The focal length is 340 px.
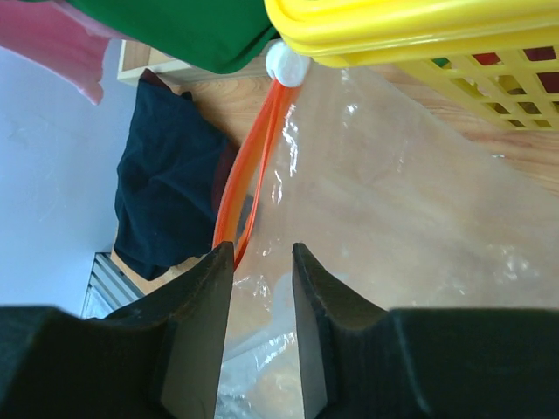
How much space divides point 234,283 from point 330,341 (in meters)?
0.414

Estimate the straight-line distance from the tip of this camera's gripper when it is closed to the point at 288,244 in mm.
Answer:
254

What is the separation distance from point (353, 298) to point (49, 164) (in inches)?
26.80

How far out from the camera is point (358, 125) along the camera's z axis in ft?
1.162

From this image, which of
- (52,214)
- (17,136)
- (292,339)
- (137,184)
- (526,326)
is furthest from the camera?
(52,214)

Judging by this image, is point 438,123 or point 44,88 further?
point 44,88

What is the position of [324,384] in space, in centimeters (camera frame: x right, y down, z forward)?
(0.9, 3.2, 6.1)

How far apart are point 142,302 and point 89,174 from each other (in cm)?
67.2

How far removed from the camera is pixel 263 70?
425 mm

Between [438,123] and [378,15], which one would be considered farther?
[438,123]

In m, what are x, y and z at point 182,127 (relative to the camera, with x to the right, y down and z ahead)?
(-0.128, -0.108, 0.458)

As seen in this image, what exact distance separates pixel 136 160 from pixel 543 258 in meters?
0.447

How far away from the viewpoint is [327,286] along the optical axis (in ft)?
0.309

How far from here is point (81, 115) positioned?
616 millimetres

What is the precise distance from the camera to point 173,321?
67 mm

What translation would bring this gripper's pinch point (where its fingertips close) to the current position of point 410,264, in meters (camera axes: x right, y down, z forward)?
(0.129, 0.033, 0.160)

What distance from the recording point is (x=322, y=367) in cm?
6.1

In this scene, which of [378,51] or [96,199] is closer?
[378,51]

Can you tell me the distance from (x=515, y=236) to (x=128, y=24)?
347 millimetres

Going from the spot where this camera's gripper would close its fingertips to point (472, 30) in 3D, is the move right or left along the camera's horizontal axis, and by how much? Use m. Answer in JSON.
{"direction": "right", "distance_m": 0.051}

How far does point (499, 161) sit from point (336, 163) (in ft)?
0.493

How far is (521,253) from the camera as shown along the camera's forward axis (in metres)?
0.257

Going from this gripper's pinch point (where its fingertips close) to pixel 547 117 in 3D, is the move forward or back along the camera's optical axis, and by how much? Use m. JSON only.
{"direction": "forward", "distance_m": 0.051}

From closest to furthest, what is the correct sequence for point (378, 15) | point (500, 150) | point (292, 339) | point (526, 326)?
point (526, 326), point (378, 15), point (500, 150), point (292, 339)

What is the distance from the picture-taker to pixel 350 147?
14.11 inches

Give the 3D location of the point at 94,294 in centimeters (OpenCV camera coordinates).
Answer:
(-38.8, 18.6, 71.8)

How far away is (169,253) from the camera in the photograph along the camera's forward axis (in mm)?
431
